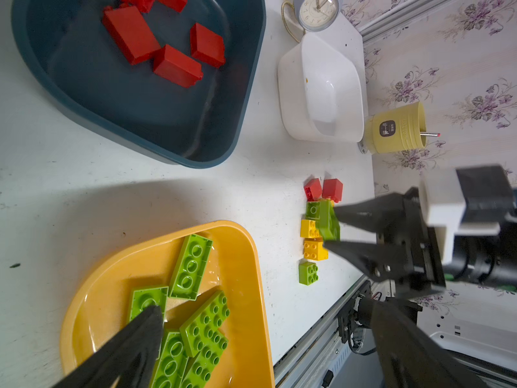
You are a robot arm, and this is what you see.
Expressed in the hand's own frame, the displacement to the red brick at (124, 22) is 13.2 cm left, 12.8 cm up and 18.6 cm forward.
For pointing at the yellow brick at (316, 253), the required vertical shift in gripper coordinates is down.
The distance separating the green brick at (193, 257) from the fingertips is 17.9 cm.
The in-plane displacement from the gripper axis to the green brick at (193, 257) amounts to 8.5 cm left and 8.8 cm down.
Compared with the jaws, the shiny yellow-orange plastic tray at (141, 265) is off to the left.
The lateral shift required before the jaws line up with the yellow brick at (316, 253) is 9.1 cm right.
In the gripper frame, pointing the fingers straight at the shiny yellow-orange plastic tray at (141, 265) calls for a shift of 12.6 cm left and 7.2 cm down.
